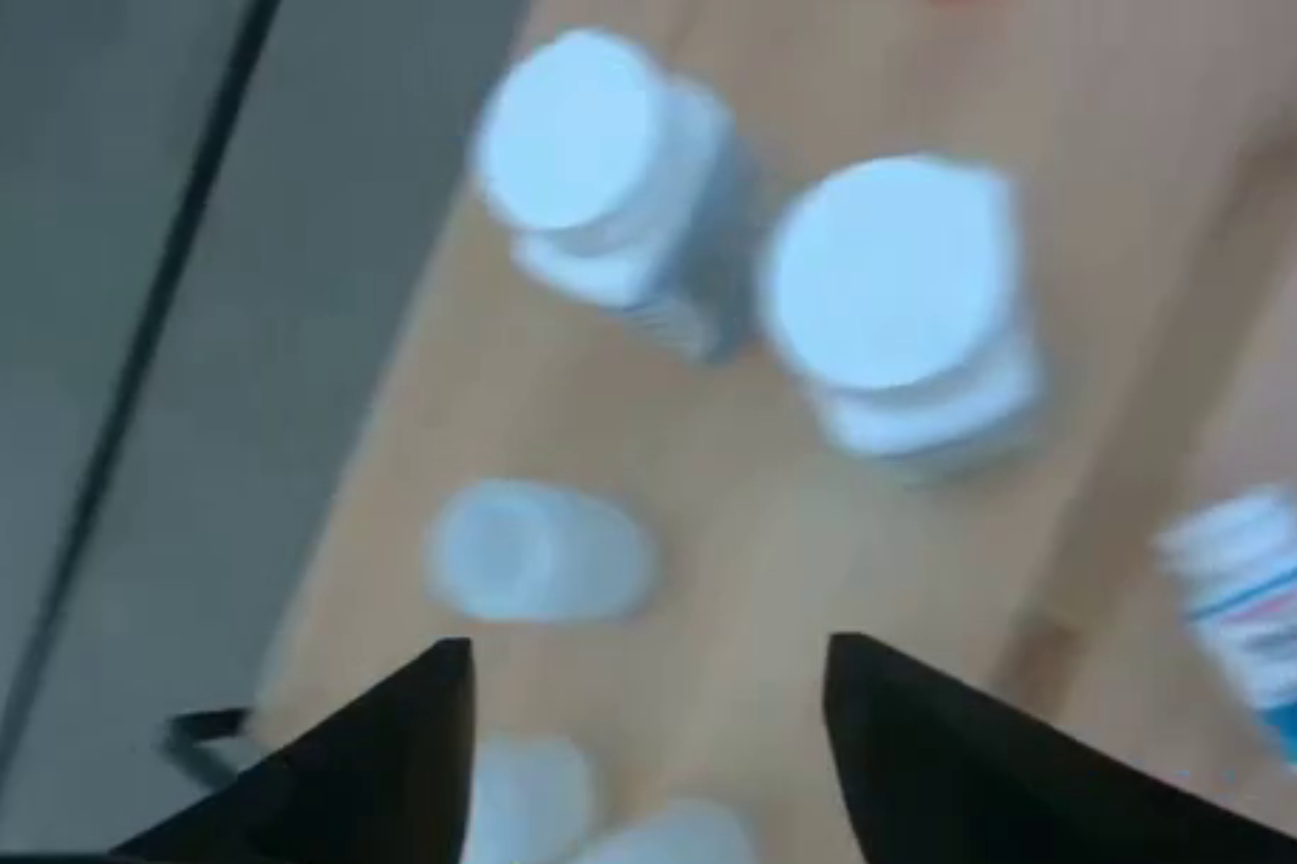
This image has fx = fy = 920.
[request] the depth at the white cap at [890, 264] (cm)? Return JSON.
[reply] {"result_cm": 14.6}
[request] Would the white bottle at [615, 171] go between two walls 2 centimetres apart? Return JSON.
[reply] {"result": false}
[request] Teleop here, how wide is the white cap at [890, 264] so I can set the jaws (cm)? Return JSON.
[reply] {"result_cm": 3.9}
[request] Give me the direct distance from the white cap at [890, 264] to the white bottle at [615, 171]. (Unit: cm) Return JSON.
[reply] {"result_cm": 5.4}
